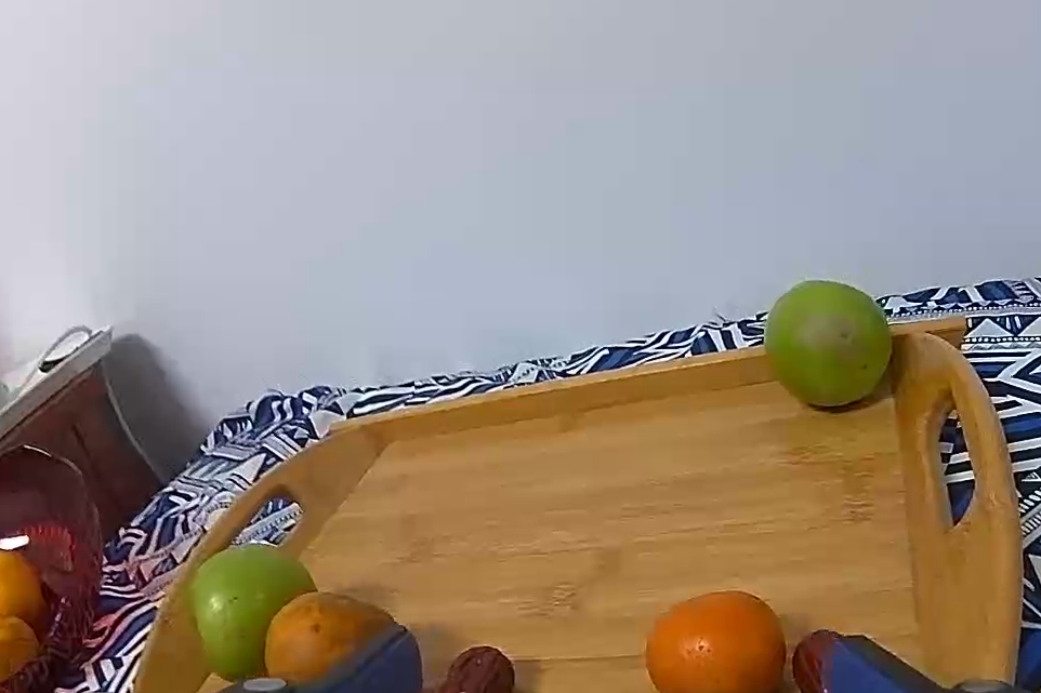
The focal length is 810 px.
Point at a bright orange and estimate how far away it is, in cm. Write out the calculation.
Position in the image: (715, 650)
Endpoints: (644, 654), (787, 654)
Size in pixels = 787 - 644 = 143 px
True size ≈ 4.1 cm
Distance = focal length · true size / size in pixels = 810 · 4.1 / 143 = 23.2 cm
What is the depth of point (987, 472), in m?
0.24
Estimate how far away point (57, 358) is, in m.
0.68
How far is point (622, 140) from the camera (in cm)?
53.9
